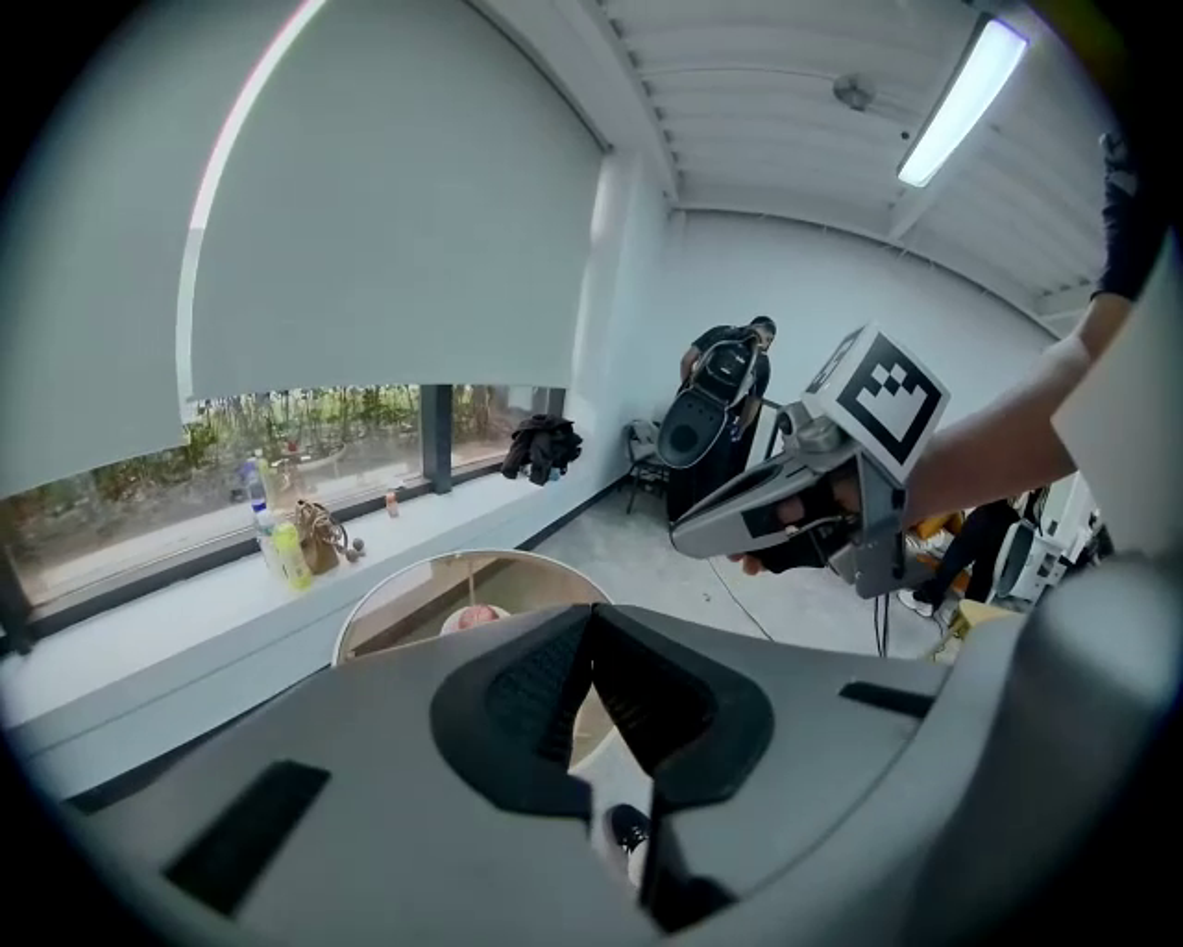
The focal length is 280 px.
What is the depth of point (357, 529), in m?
0.864
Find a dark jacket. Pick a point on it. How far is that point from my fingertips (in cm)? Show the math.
Where the fingertips would meet: at (610, 601), depth ≈ 11.0 cm
Dark jacket: at (548, 442), depth ≈ 170.8 cm
Forward = object depth - fingertip depth = 170.8 - 11.0 = 159.8 cm
Right of the fingertips ≈ -27.5 cm
Down from the fingertips ≈ -24.0 cm
Distance = √(forward² + right² + down²) = √(159.8² + (-27.5)² + (-24.0)²) = 163.9 cm
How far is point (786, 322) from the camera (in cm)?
207.4
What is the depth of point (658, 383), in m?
2.733
